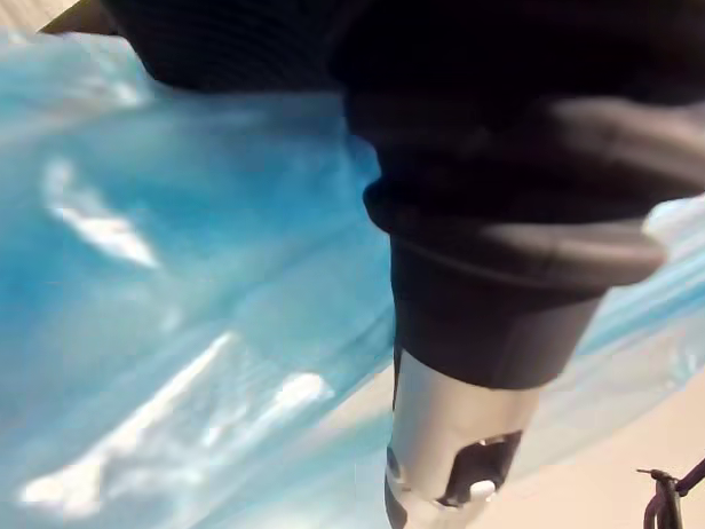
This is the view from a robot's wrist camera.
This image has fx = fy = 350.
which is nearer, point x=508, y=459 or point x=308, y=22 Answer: Point x=308, y=22
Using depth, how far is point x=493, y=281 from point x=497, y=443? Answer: Around 0.035 m
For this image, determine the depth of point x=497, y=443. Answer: Around 0.069 m
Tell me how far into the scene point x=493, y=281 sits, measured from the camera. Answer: Around 0.062 m
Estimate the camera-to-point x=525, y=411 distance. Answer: Around 0.070 m
